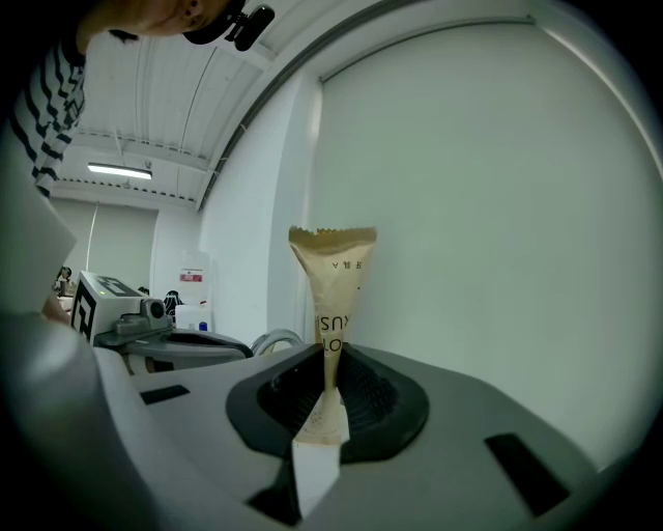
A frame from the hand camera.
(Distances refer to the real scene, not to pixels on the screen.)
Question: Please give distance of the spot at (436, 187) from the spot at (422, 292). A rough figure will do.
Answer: 28 cm

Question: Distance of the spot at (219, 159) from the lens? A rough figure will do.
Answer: 160 cm

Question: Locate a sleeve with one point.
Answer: (334, 278)

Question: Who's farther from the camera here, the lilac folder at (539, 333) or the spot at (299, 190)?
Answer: not visible

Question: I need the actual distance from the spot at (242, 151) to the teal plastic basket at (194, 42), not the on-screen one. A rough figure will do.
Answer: teal plastic basket not visible

